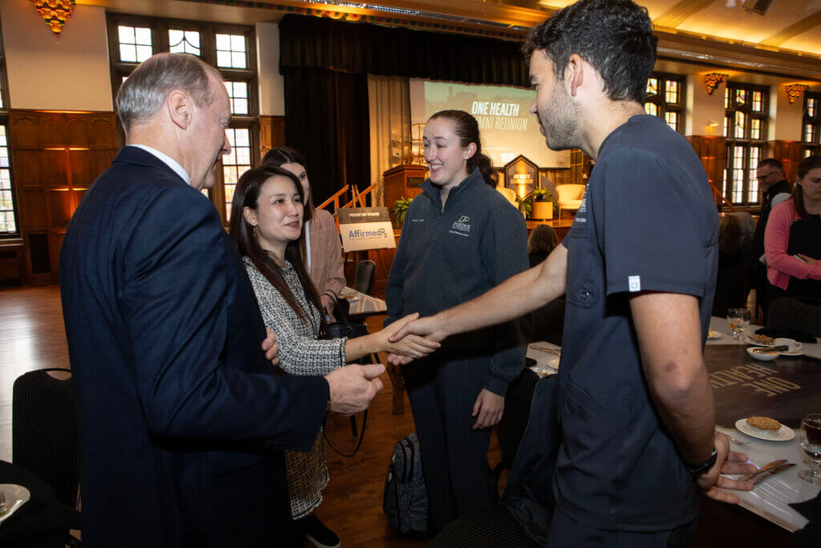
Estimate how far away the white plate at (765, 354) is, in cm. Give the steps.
Edges: (746, 350), (780, 354)
Physical size ≈ 14.7 cm
Apparent size = √((780 − 746)² + (354 − 350)²) = 34 px
Focal length ≈ 500 px
Depth = focal length × physical size ÷ apparent size = 500 × 14.7 ÷ 34 = 216.2 cm
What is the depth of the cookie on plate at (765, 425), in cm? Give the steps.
Edges: (745, 421), (781, 426)
Physical size ≈ 10.8 cm
Apparent size = √((781 − 745)² + (426 − 421)²) = 36 px
Depth = focal length × physical size ÷ apparent size = 500 × 10.8 ÷ 36 = 150.0 cm
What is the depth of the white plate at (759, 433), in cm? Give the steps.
Edges: (734, 426), (795, 435)
Physical size ≈ 18.4 cm
Apparent size = √((795 − 734)² + (435 − 426)²) = 62 px
Depth = focal length × physical size ÷ apparent size = 500 × 18.4 ÷ 62 = 148.4 cm
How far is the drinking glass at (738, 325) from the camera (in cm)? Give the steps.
Edges: (738, 308), (738, 340)
Physical size ≈ 15.9 cm
Apparent size = 340 − 308 = 32 px
Depth = focal length × physical size ÷ apparent size = 500 × 15.9 ÷ 32 = 248.4 cm
